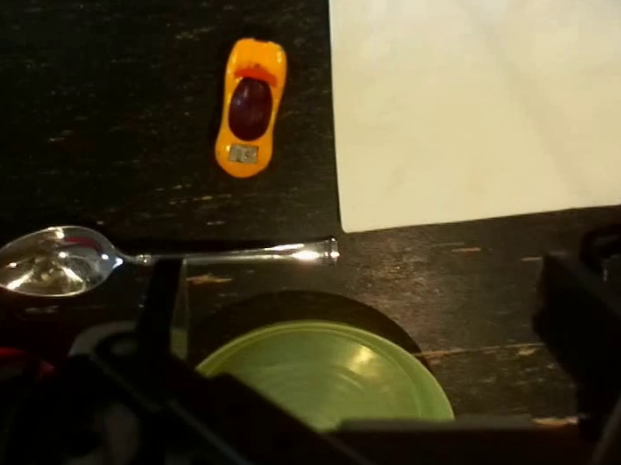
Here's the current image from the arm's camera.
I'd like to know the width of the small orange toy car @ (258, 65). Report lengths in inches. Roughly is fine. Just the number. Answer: 1
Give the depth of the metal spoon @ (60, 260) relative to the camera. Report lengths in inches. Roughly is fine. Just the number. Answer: 14
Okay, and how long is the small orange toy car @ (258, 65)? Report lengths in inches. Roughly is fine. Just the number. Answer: 3
